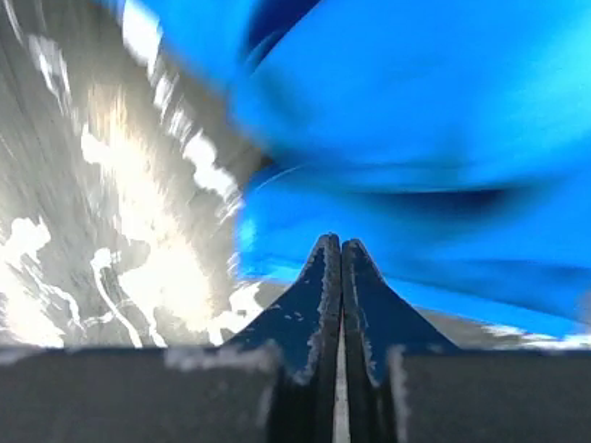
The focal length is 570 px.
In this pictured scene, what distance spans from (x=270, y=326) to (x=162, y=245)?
0.161 m

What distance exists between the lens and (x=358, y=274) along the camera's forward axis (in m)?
0.114

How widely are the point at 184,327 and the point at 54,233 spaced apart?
0.220ft

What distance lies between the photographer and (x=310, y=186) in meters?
0.223

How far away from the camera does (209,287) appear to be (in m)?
0.249

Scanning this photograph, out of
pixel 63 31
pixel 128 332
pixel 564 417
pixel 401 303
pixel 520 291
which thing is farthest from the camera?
pixel 128 332

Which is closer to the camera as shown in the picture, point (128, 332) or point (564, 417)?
point (564, 417)

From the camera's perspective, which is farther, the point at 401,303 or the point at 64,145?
the point at 64,145

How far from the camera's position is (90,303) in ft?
0.834

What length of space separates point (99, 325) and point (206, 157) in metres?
0.092

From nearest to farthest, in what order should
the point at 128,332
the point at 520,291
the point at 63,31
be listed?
the point at 63,31
the point at 520,291
the point at 128,332

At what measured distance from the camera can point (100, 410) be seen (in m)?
0.034

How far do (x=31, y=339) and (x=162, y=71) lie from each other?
13.5cm

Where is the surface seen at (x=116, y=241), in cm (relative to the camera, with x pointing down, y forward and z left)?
(0.8, 24.2, 7.3)

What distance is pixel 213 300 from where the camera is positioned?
252 millimetres

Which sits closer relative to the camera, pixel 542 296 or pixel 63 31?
pixel 63 31

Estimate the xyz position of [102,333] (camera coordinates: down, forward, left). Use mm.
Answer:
(49, 261, 84)

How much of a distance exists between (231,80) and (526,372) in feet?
0.638

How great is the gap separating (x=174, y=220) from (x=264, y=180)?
0.136 ft

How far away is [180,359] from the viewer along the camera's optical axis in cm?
3.6

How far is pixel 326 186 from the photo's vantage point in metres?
0.222

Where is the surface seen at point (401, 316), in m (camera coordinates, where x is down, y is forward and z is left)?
(0.015, 0.092, -0.017)

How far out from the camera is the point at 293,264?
0.241 meters
